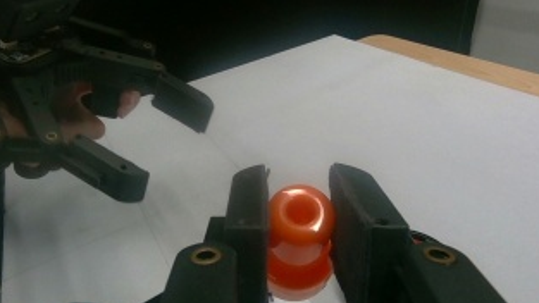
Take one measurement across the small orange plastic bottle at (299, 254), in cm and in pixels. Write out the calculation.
Physical size ~ 3.0 cm
Endpoints: (298, 298), (302, 185)
Size in the image = sqrt((302 - 298)**2 + (298 - 185)**2) = 113 px
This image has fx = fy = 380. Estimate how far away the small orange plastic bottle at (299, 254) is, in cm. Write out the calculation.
Depth = focal length * physical size / size in the image = 380 * 3.0 / 113 = 10.1 cm
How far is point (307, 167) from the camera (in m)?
0.331
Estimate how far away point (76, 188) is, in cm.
34.8
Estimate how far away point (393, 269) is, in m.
0.075
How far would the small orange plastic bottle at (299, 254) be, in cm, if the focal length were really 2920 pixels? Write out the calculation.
Depth = focal length * physical size / size in the image = 2920 * 3.0 / 113 = 77.5 cm
